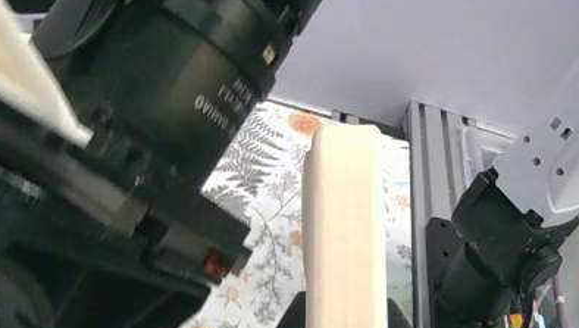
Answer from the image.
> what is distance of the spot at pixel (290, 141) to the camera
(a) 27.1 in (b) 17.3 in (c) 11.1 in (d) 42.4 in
(a) 27.1 in
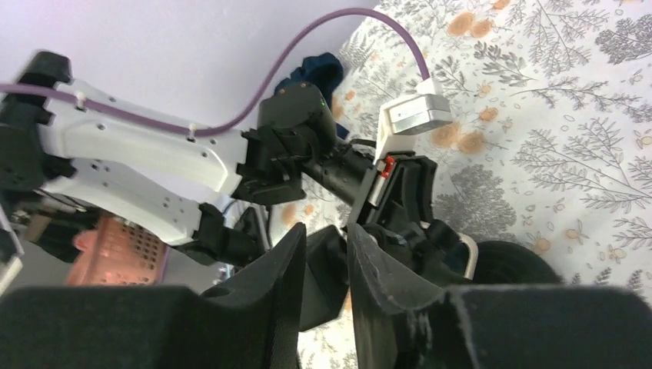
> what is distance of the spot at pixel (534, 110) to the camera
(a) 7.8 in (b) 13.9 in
(b) 13.9 in
